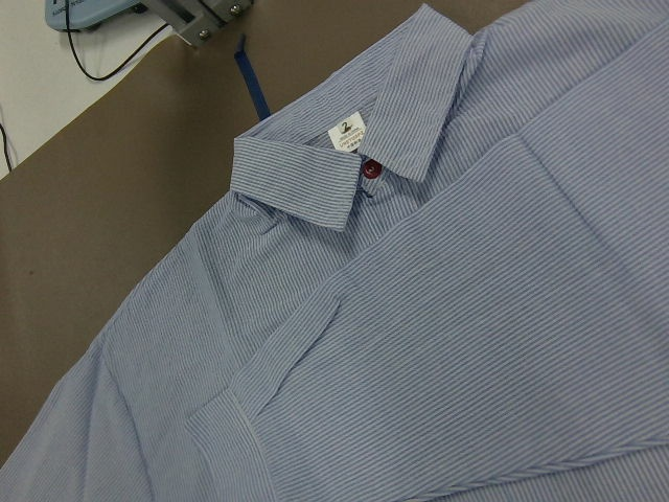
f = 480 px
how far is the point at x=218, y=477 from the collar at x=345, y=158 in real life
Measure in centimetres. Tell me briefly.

Best guess: 23.4 cm.

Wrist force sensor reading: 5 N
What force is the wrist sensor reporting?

The wrist sensor is reporting 5 N.

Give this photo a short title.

Striped shirt on a brown surface

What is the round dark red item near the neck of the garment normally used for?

It is a button, used to fasten the garment closed at the neck.

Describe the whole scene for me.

A blue and white striped shirt is spread out on a brown surface, with a sleeve folded across its front. There is a white label inside the neck and a dark red button at the collar. At the top left, part of some grey and blue equipment and a thin black cable rest near a white area.

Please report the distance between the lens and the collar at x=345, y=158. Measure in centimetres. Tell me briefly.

32.5 cm.

